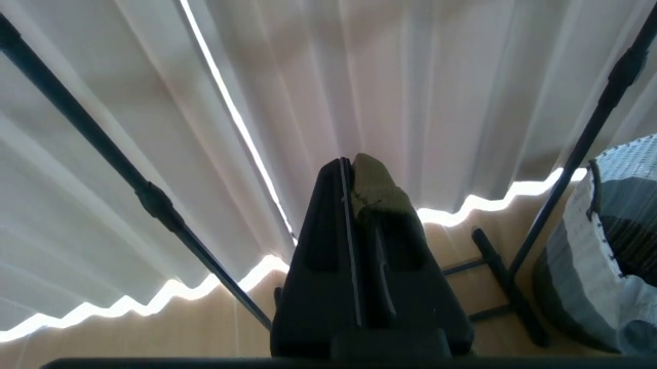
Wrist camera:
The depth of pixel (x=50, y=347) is one thousand two hundred twenty millimetres.
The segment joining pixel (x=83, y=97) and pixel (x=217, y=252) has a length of five hundred ninety-seven millimetres.
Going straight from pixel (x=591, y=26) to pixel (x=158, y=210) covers one thousand three millimetres.
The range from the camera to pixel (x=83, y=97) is six hundred twenty-eight millimetres.
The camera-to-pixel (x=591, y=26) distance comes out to seven hundred eighty-six millimetres.
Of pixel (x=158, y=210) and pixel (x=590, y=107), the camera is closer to pixel (x=158, y=210).
